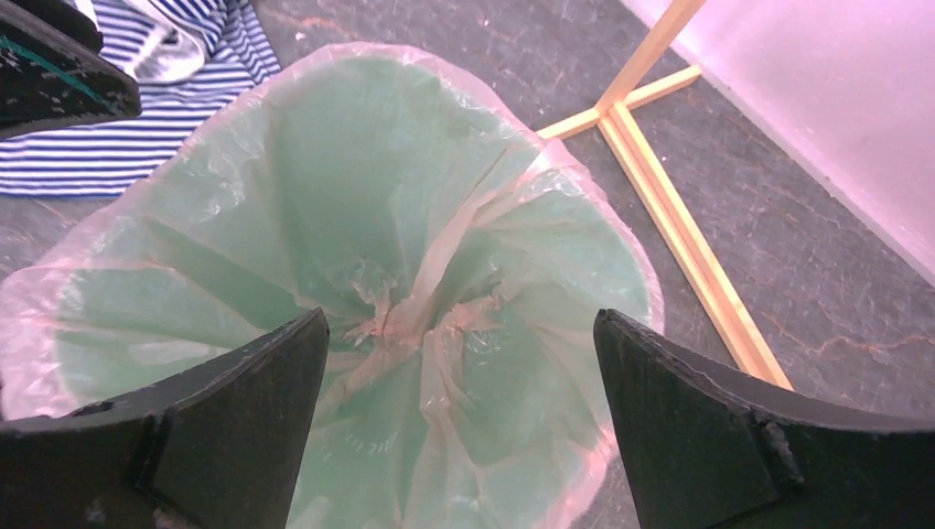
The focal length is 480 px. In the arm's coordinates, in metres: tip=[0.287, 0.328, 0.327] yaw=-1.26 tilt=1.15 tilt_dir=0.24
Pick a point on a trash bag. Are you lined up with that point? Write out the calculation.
Trash bag: at (365, 197)
Going straight down, the gripper lands at: (420, 363)
Error right in the picture ≈ -0.042 m
Error up in the picture ≈ 0.099 m
Picture right, in the arm's axes = (cos(yaw), sin(yaw)) = (cos(-1.26), sin(-1.26)) = (0.306, -0.952)
Picture up, in the arm's axes = (-sin(yaw), cos(yaw)) = (0.952, 0.306)
Move = error right × picture right + error up × picture up = -0.042 × (0.306, -0.952) + 0.099 × (0.952, 0.306) = (0.081, 0.070) m
New position = tip + move = (0.287, 0.328) + (0.081, 0.070) = (0.368, 0.398) m
Length of the move = √(0.081² + 0.070²) = 0.107 m
Lined up (within 0.02 m)? 0.107 ≥ 0.02, so no
